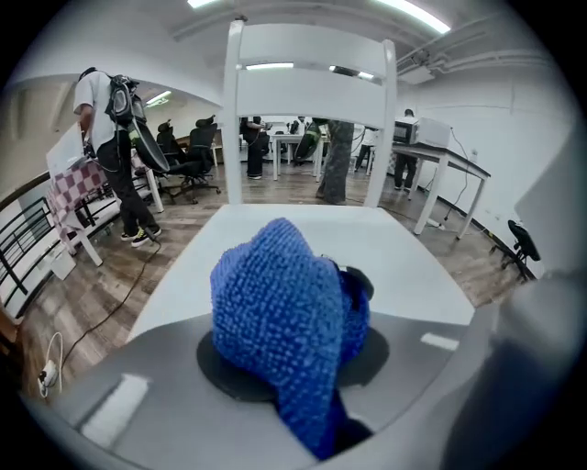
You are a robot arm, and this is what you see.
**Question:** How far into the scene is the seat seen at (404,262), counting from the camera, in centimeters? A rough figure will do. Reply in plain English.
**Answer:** The range from the camera to the seat seen at (404,262) is 17 cm.

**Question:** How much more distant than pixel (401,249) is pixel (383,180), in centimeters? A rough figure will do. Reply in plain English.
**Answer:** Behind pixel (401,249), at a greater camera distance, sits pixel (383,180), by 10 cm.

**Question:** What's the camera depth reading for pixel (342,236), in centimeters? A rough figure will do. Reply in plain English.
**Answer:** By my estimate, pixel (342,236) is 22 cm from the camera.

